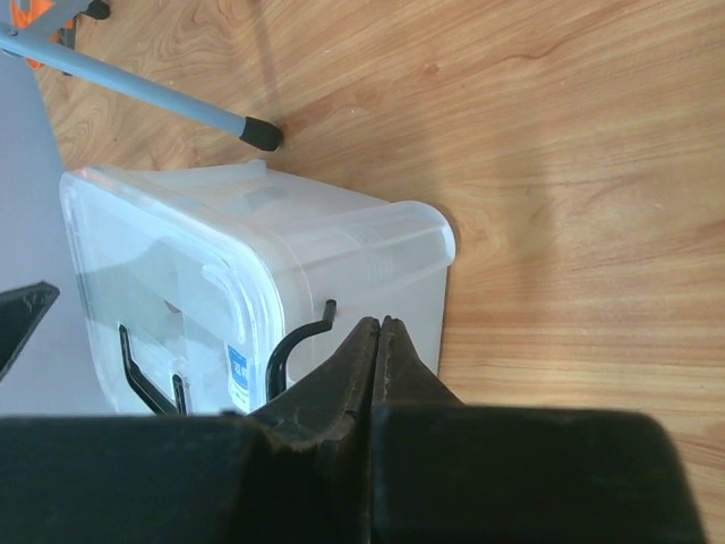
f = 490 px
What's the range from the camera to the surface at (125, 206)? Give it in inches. 9.7in
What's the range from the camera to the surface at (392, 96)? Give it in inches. 10.8in
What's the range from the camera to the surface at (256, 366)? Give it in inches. 7.2in
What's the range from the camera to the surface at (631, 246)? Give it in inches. 7.9in
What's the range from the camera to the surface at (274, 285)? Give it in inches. 6.9in
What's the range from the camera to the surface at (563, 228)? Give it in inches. 8.7in
